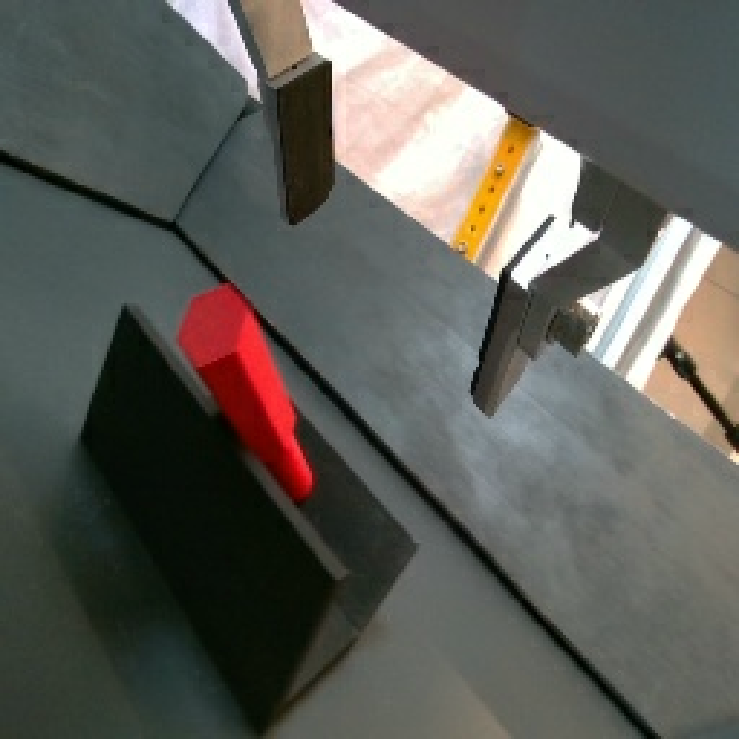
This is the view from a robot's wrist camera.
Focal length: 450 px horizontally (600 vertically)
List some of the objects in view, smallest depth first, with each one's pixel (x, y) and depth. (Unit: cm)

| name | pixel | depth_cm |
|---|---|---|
| red hexagonal peg | [220, 333] | 12.9 |
| black V-shaped holder | [275, 593] | 13.7 |
| yellow perforated metal strip | [518, 137] | 51.5 |

